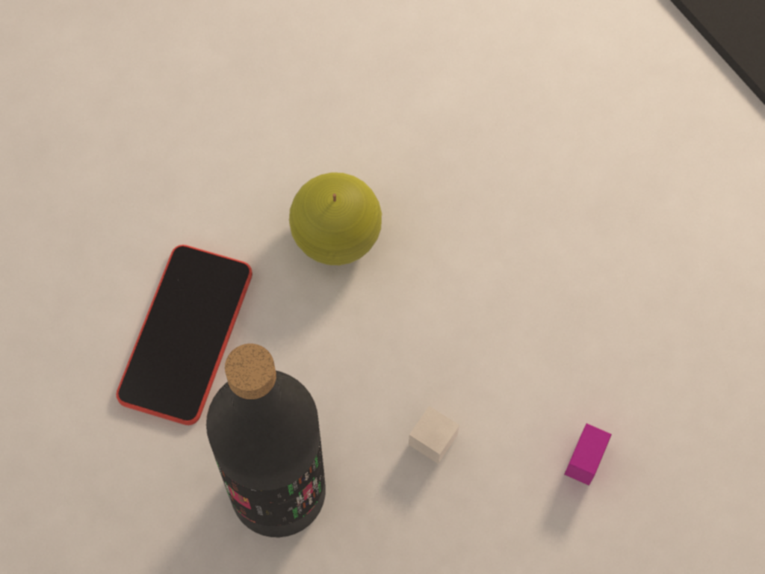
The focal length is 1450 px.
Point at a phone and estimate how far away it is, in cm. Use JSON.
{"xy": [184, 335], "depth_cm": 119.2}
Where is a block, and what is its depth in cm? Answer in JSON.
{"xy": [588, 454], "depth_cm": 113.2}
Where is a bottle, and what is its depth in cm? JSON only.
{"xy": [267, 445], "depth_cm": 94.3}
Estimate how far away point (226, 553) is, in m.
1.133
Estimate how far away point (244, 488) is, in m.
1.004
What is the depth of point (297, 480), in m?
1.005
